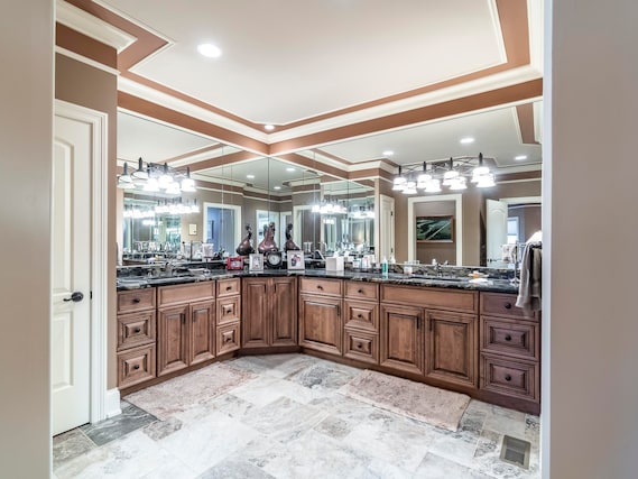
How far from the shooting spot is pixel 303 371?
10.2 ft

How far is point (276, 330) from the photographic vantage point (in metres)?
3.58

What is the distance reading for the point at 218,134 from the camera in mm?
3769

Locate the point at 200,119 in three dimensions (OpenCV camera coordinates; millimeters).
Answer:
(-1341, -1351, 3564)

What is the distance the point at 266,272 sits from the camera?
3807mm

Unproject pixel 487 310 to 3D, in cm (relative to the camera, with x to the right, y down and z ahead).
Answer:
(132, 55, 249)

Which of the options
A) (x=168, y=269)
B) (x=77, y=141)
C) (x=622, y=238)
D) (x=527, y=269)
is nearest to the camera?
(x=622, y=238)

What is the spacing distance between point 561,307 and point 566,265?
0.11m

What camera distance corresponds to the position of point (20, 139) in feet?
2.90

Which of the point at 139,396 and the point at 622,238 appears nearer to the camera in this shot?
the point at 622,238

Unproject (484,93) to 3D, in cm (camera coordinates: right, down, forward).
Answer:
(151, -133, 289)

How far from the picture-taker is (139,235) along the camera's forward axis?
10.4 feet

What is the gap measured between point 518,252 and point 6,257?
3235mm

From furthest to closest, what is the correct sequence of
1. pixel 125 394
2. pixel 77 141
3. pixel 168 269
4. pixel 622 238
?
pixel 168 269 > pixel 125 394 > pixel 77 141 > pixel 622 238

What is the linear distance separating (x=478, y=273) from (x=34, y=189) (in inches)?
128

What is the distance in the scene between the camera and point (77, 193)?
84.1 inches

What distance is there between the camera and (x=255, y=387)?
2772 millimetres

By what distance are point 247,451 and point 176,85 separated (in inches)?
122

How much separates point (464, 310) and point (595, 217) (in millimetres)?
1985

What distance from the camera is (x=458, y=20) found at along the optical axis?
2096 millimetres

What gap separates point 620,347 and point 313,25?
7.63 feet

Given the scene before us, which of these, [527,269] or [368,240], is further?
[368,240]
